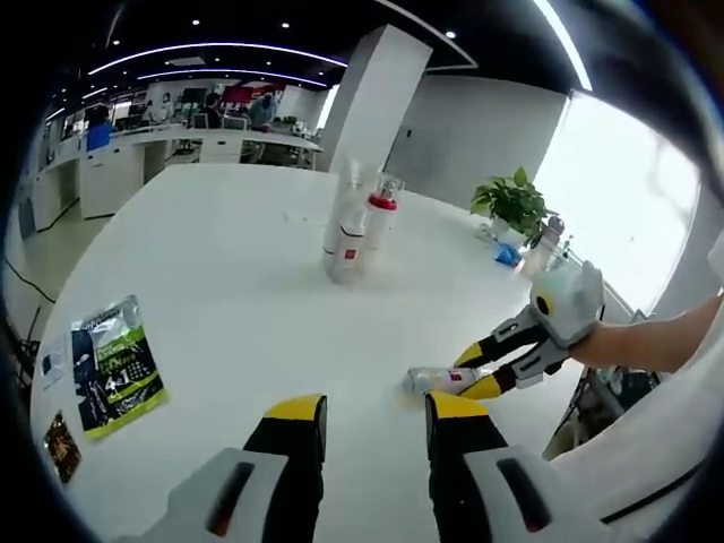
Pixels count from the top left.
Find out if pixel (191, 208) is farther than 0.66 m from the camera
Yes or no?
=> no
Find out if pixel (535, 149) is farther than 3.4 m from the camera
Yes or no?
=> no
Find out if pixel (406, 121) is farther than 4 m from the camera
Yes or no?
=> no
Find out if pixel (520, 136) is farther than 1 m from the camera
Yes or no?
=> yes
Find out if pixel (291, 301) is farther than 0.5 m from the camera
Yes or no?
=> no
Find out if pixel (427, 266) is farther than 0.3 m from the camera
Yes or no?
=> yes
